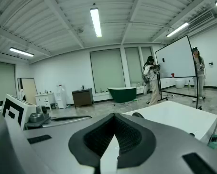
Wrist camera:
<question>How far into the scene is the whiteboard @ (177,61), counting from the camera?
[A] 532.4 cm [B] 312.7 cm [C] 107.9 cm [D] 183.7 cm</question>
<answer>D</answer>
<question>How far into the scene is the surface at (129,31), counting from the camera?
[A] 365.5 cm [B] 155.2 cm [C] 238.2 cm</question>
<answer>A</answer>
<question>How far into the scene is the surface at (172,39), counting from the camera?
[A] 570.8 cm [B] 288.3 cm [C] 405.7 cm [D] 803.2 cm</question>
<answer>C</answer>
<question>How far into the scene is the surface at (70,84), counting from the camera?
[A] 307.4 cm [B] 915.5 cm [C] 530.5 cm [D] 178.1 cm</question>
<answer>C</answer>
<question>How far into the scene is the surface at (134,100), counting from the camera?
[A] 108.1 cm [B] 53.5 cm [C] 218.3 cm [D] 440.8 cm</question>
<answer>D</answer>
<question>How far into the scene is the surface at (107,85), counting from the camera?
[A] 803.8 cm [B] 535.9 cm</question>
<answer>B</answer>
